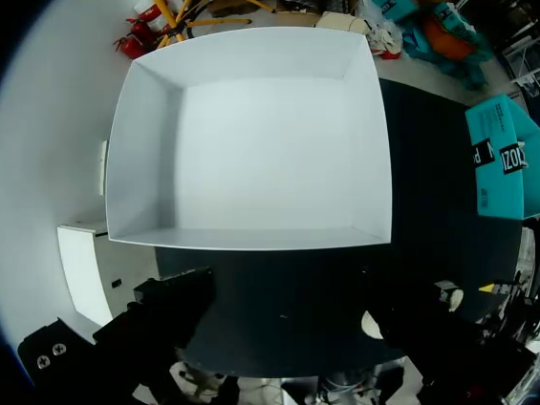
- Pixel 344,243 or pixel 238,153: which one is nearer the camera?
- pixel 344,243
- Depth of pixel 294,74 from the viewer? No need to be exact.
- about 32 cm
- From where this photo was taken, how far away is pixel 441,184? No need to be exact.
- about 32 cm
